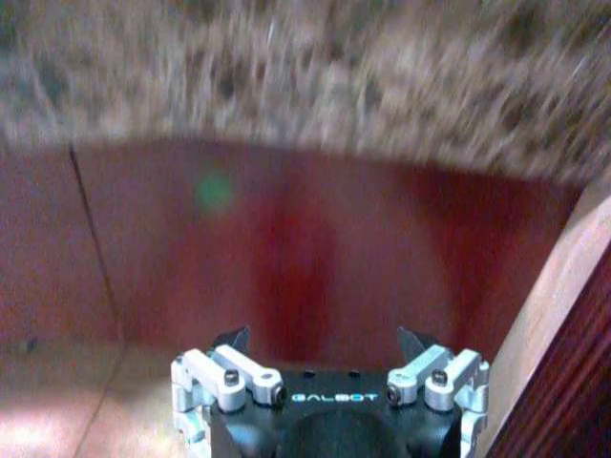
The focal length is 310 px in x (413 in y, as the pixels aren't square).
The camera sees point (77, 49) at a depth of 0.320 m.
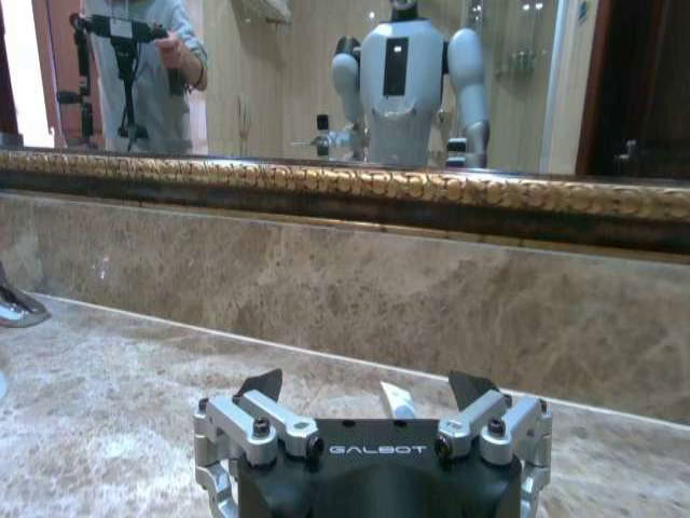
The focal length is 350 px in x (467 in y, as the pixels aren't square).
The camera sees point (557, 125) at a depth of 1.705 m.
